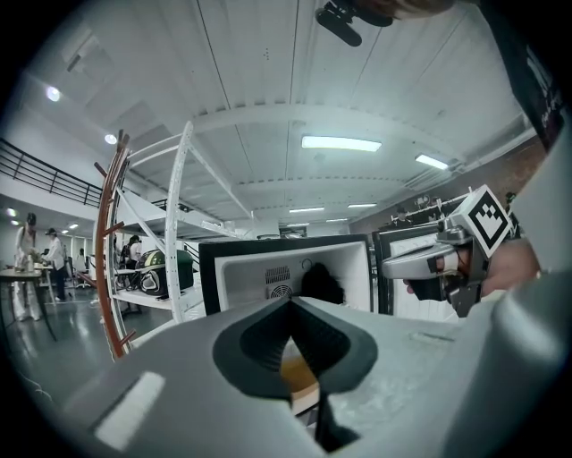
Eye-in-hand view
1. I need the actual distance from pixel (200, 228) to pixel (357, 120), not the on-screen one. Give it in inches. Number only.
84.8
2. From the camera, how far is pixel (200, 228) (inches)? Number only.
30.9
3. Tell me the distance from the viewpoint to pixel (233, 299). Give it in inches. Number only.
13.8
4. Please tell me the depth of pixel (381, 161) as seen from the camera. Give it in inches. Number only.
96.9
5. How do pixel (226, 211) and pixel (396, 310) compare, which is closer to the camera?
pixel (396, 310)
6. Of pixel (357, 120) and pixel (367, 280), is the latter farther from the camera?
No.
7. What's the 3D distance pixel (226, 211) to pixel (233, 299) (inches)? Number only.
69.0
